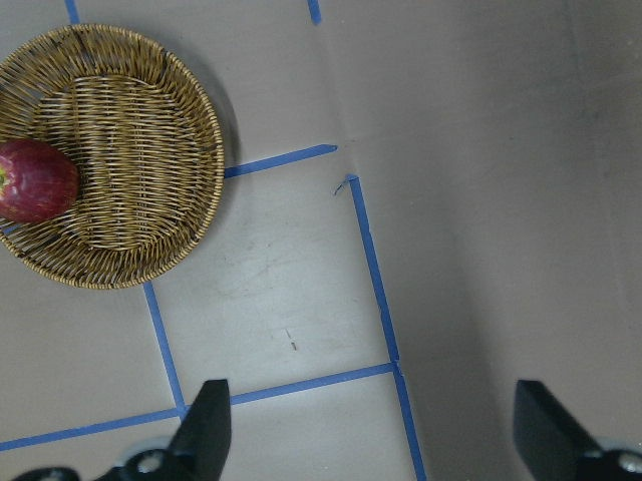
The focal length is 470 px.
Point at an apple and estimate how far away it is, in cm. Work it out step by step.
Position in the image: (38, 177)
Endpoints: (39, 141), (39, 220)
Apparent size = 220 - 141 = 79 px
Real size ≈ 7.3 cm
Depth = focal length × real size / apparent size = 470 × 7.3 / 79 = 43.4 cm
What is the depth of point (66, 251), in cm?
47.5
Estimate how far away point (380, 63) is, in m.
0.46
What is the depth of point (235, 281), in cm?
48.8
